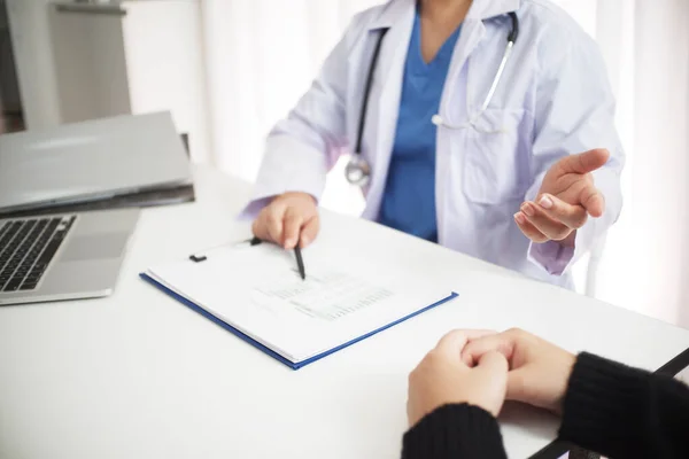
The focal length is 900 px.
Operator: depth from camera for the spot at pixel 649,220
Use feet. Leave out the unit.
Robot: 5.0
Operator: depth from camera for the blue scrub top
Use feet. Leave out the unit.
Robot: 4.7
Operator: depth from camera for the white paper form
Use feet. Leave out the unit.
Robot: 3.5
